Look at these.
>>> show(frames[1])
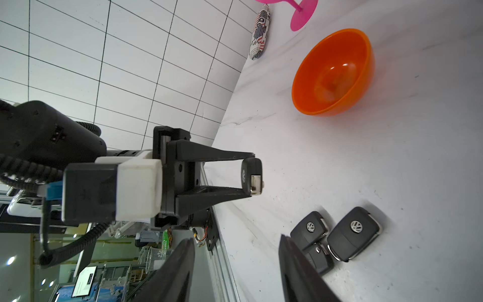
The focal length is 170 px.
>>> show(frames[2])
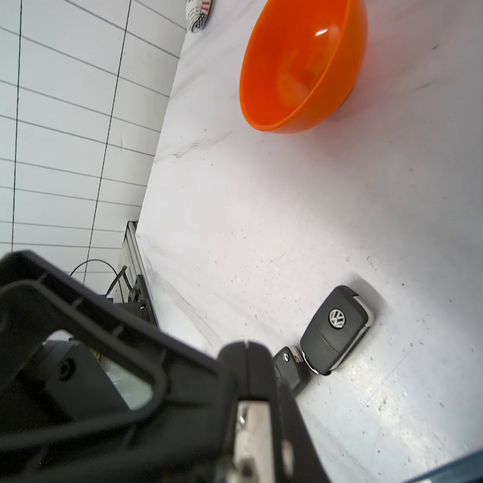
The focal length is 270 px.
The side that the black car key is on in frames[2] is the right.
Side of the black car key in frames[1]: right.
